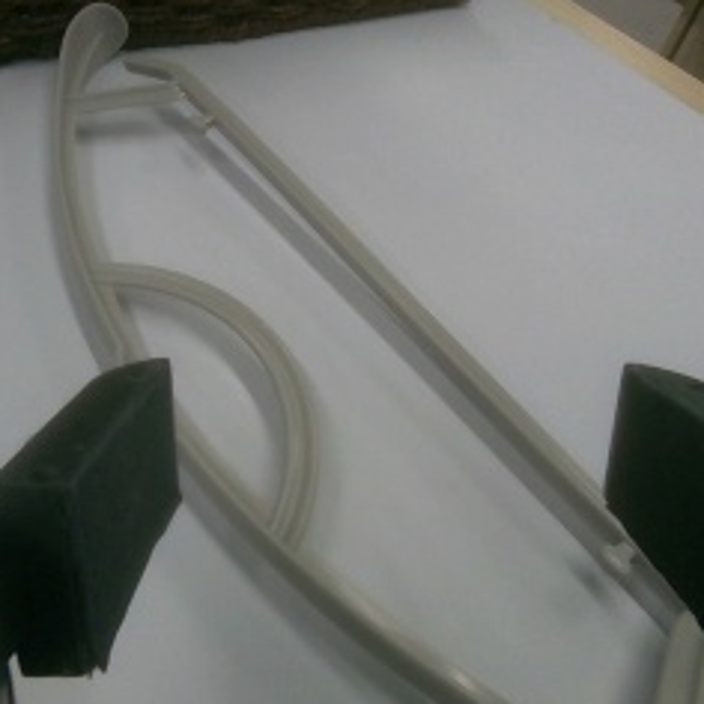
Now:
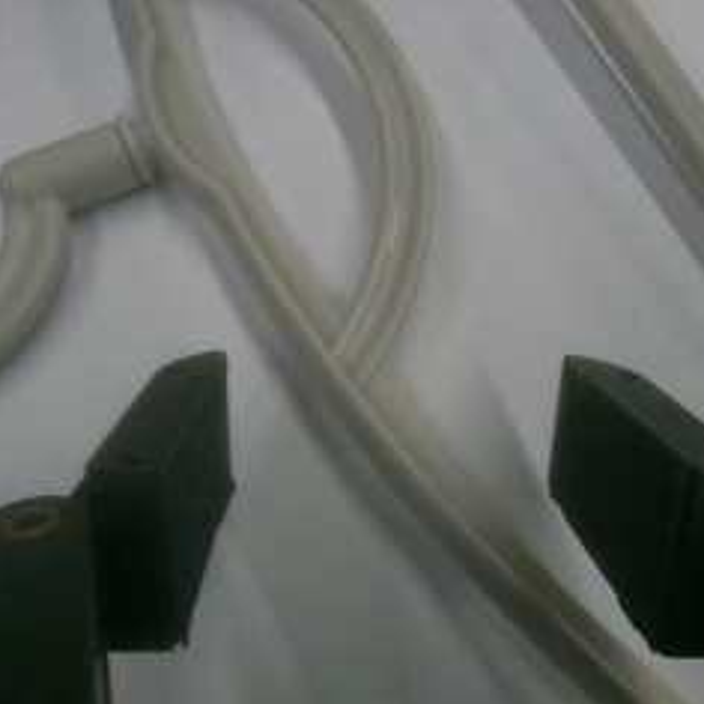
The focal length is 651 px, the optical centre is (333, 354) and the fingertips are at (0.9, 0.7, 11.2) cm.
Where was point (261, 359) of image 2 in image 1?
[220, 551]
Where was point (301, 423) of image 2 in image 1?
[256, 592]
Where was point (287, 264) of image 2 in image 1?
[229, 479]
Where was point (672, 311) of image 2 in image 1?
[479, 479]
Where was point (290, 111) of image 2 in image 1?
[214, 381]
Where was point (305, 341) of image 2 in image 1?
[250, 528]
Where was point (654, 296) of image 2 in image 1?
[467, 471]
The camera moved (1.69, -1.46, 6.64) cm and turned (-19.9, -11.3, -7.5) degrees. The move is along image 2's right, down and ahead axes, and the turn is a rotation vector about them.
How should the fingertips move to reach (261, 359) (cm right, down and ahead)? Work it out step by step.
Match in image 1: (220, 551)
Lens distortion: small
Corrected for the turn = (220, 551) rotated by (19.9, 11.3, 7.5) degrees = (343, 311)
Parallax in x = 343 − 261 = 82 px
Pixels from centre = 343 − 333 = 10 px
Depth = (focal length × move right − pixels from centre × move ahead) ÷ parallax = (651 × 1.69 − 10 × 6.64) ÷ 82 = (1100.19 − 66.4) ÷ 82 = 1033.79 ÷ 82 = 12.6 cm
Right of the camera = (x − centre x) × depth ÷ focal length = (261 − 333) × 12.6 ÷ 651 = -1.4 cm
Down from the camera = (y − centre y) × depth ÷ focal length = (359 − 354) × 12.6 ÷ 651 = 0.1 cm
From the fingertips = (right, down, depth) − fingertips = (-1.4, 0.1, 12.6) − (0.9, 0.7, 11.2) = (-2.3, -0.6, 1.4) cm
Between the fingers? maybe
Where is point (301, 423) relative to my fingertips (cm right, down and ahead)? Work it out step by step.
Match in image 1: (256, 592)
Lens distortion: small
Corrected for the turn = (256, 592) rotated by (19.9, 11.3, 7.5) degrees = (372, 352)
Parallax in x = 372 − 301 = 71 px
Pixels from centre = 372 − 333 = 39 px
Depth = (focal length × move right − pixels from centre × move ahead) ÷ parallax = (651 × 1.69 − 39 × 6.64) ÷ 71 = (1100.19 − 258.96) ÷ 71 = 841.23 ÷ 71 = 11.8 cm
Right of the camera = (x − centre x) × depth ÷ focal length = (301 − 333) × 11.8 ÷ 651 = -0.6 cm
Down from the camera = (y − centre y) × depth ÷ focal length = (423 − 354) × 11.8 ÷ 651 = 1.3 cm
From the fingertips = (right, down, depth) − fingertips = (-0.6, 1.3, 11.8) − (0.9, 0.7, 11.2) = (-1.5, 0.6, 0.6) cm
Between the fingers? yes
